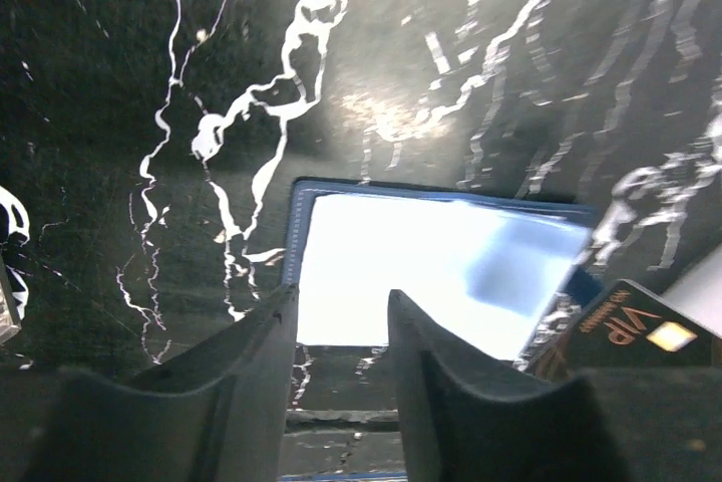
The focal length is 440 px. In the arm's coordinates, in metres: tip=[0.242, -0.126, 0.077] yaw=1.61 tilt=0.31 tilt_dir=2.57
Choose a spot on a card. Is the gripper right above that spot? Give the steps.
Card: at (631, 333)
Spot straight below the gripper: (318, 209)
Gap right in the picture ≈ 0.119 m
Gap up in the picture ≈ -0.031 m
Picture right, in the arm's axes = (cos(yaw), sin(yaw)) = (cos(1.61), sin(1.61)) = (-0.039, 0.999)
Picture up, in the arm's axes = (-sin(yaw), cos(yaw)) = (-0.999, -0.039)
Move = gap right × picture right + gap up × picture up = 0.119 × (-0.039, 0.999) + (-0.031) × (-0.999, -0.039) = (0.026, 0.120) m
Target = tip + move = (0.242, -0.126) + (0.026, 0.120) = (0.268, -0.006) m
Distance to move = √(0.026² + 0.120²) = 0.123 m
Lined up (within 0.02 m)? 0.123 ≥ 0.02, so no
